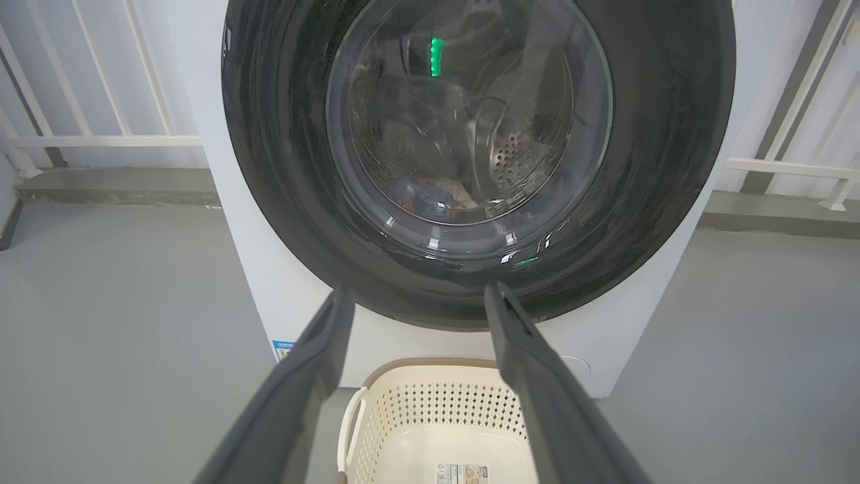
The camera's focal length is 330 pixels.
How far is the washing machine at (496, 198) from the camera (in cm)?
37.9
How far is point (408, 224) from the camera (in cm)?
40.8
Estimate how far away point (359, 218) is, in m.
0.39
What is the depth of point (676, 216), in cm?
31.8
